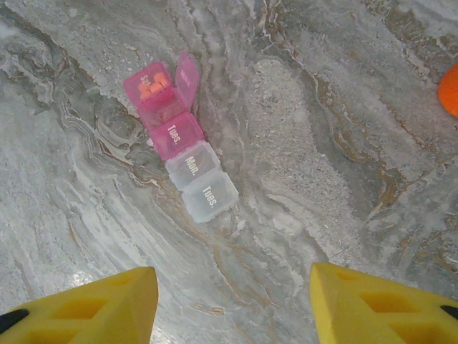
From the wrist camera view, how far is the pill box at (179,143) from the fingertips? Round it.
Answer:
6 inches.
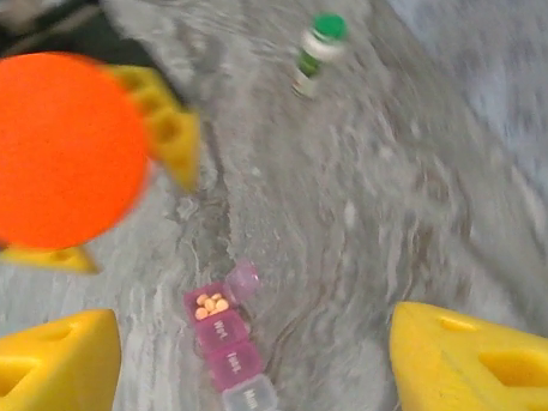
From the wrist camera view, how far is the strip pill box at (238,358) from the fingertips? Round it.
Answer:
13 inches.
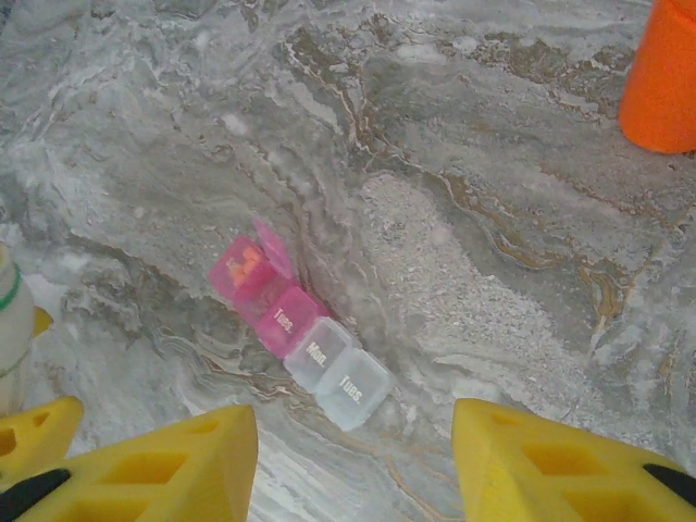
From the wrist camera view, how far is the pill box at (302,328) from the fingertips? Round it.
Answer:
6 inches.
